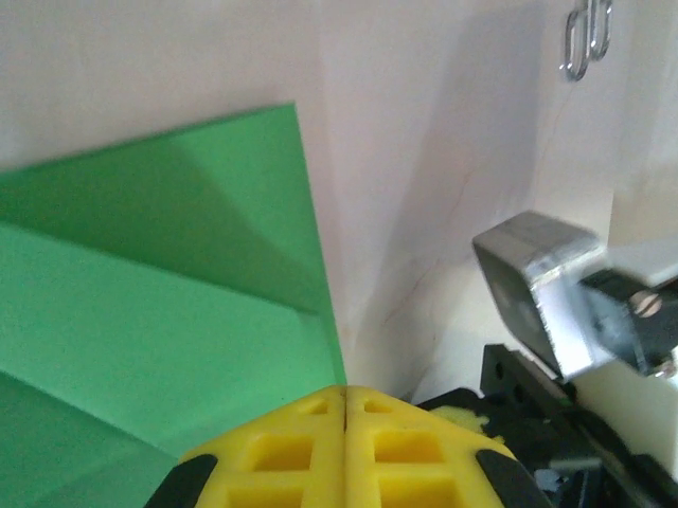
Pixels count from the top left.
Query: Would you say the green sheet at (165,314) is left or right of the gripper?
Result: Left
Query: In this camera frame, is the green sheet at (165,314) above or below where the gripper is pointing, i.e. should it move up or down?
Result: Up
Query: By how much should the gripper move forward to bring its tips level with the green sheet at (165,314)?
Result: About 0.8 cm
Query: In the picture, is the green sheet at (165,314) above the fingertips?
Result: Yes
